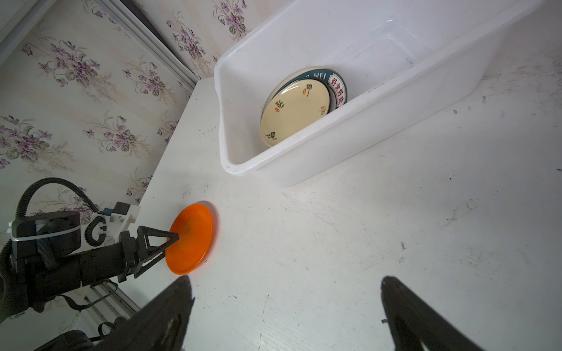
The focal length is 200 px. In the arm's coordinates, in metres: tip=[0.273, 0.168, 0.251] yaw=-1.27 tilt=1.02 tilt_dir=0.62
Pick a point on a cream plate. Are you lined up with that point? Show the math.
Cream plate: pixel (299, 105)
Where the gripper would land if lowered straight down: (360, 283)
Offset right in the picture ≈ -0.057 m
Offset up in the picture ≈ 0.307 m
Picture right, in the arm's axes = (cos(yaw), sin(yaw)) = (cos(-1.27), sin(-1.27)) = (0.296, -0.955)
Picture up, in the arm's axes = (-sin(yaw), cos(yaw)) = (0.955, 0.296)
Move = offset right × picture right + offset up × picture up = -0.057 × (0.296, -0.955) + 0.307 × (0.955, 0.296) = (0.276, 0.145) m
Target = tip + move = (0.273, 0.168) + (0.276, 0.145) = (0.549, 0.313) m
Length of the move = √(0.276² + 0.145²) = 0.312 m
Lined up (within 0.02 m)? 0.312 ≥ 0.02, so no
